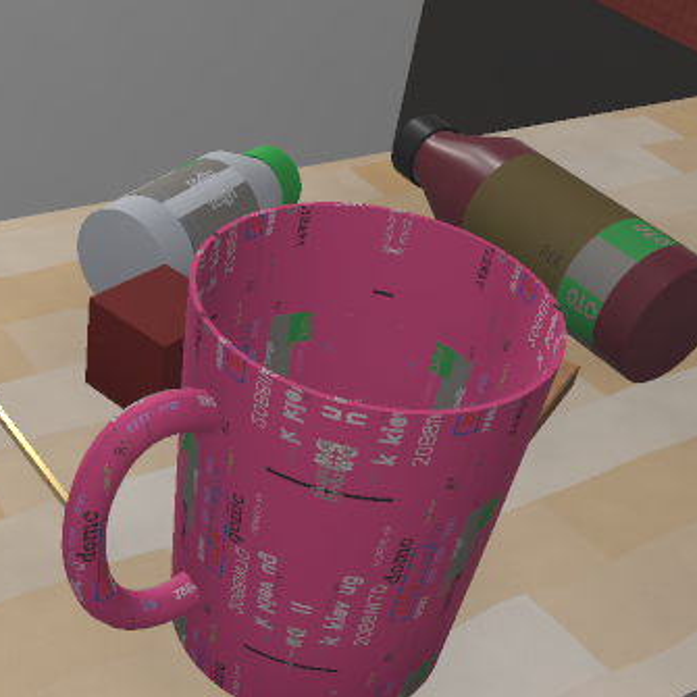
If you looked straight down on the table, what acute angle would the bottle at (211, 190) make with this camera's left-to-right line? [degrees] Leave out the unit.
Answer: 59
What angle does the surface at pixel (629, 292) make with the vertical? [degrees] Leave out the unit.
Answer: 34
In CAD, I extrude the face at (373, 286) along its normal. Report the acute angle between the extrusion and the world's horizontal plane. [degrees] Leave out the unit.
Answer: 2
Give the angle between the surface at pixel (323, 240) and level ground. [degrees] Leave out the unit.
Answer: 89
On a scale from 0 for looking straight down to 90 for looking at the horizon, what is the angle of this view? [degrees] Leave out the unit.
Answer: 56
